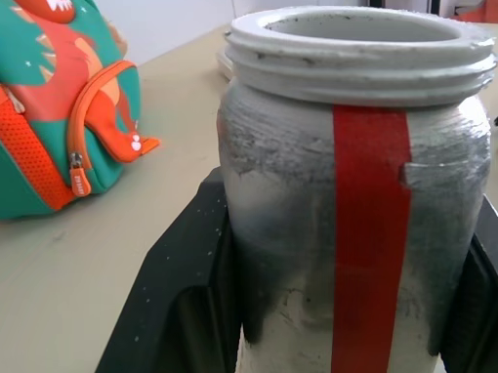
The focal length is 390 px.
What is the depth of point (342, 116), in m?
0.055
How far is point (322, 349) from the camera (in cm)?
6.4
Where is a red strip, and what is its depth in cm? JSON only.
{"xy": [373, 148], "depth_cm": 5.4}
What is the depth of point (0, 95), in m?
0.281
